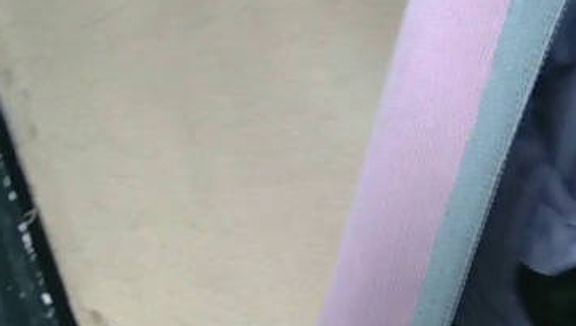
Q1. Give me the difference in range between the point at (236, 259) and the point at (490, 23), the first being farther.
1: 177 mm 2: 104 mm 3: 61 mm 4: 303 mm
A1. 1

Q2. What distance separates the point at (174, 118) from the camera?
1: 138 mm 2: 302 mm
A2. 2

Q3. Please tell me the depth of the point at (265, 313) as seen from the camera.
1: 1090 mm 2: 547 mm 3: 275 mm
A3. 3

Q4. Guess how far the point at (502, 264) is from the lens.
1: 22 mm 2: 77 mm 3: 145 mm 4: 41 mm
A4. 3

Q5. The point at (159, 211) and the point at (461, 254): which one is nearer to the camera?
1: the point at (461, 254) 2: the point at (159, 211)
A5. 1

Q6. Please compute the straight-line distance between the point at (461, 254) and the point at (490, 23).
1: 17 mm 2: 8 mm 3: 81 mm 4: 37 mm
A6. 4

Q7. How distant is the point at (236, 259) from the point at (265, 313)? Measure in mm.
A7. 25 mm.

